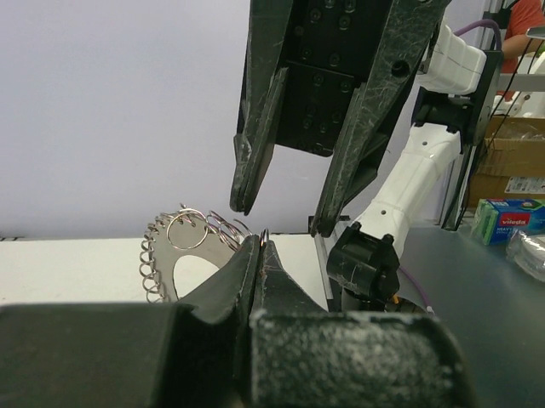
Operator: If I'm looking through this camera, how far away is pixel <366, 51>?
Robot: 14.6 cm
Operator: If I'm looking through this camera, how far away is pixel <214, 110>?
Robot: 65.7 cm
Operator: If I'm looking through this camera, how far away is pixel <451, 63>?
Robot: 37.1 cm
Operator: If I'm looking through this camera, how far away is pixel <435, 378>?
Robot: 2.9 cm
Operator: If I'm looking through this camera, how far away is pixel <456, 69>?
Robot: 38.1 cm
